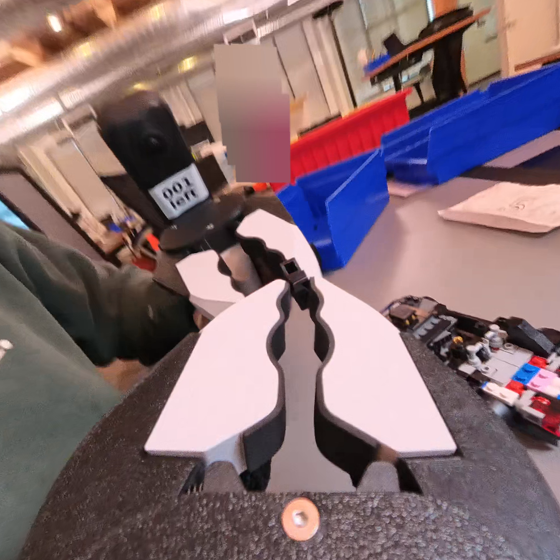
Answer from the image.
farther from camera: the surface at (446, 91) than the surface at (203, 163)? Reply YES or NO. YES
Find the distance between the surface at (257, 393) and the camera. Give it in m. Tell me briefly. It's about 0.07 m away.
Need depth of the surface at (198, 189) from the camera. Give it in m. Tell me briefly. Approximately 0.25 m.
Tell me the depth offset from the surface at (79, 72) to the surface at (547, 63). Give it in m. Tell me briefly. I'd say -3.08 m.
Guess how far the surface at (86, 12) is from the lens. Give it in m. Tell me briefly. That's 4.41 m.
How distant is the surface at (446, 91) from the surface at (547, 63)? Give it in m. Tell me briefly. The distance is about 1.62 m.
